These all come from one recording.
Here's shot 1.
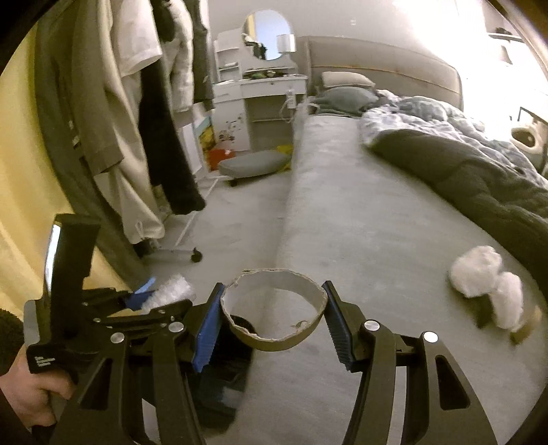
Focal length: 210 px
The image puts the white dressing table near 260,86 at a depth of 127 centimetres.
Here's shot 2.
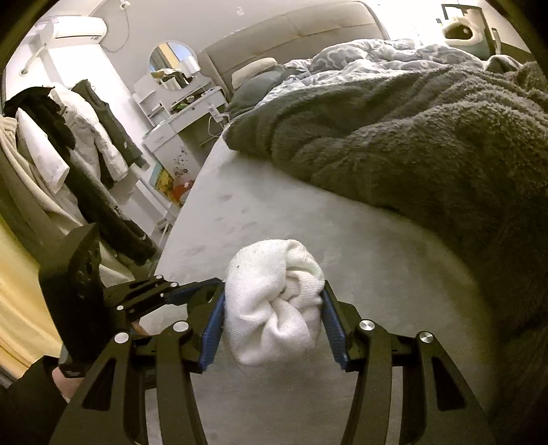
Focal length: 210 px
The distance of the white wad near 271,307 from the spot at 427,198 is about 13 centimetres.
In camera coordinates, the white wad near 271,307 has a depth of 10 centimetres.
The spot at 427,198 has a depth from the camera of 12 centimetres.
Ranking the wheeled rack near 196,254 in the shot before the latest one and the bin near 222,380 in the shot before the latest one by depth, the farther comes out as the wheeled rack.
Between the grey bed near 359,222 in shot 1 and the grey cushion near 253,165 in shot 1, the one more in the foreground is the grey bed.
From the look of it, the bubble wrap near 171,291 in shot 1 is 20 centimetres from the camera.
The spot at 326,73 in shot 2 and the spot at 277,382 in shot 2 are 115 centimetres apart.
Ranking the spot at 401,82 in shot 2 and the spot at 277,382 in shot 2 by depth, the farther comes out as the spot at 401,82 in shot 2.
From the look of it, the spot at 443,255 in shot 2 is 13 centimetres from the camera.
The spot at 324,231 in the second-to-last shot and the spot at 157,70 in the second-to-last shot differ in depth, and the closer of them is the spot at 324,231 in the second-to-last shot.
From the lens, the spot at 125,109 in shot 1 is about 34 centimetres away.
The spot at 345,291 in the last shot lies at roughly 16 centimetres from the camera.
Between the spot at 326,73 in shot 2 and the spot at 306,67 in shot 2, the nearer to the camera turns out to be the spot at 326,73 in shot 2.
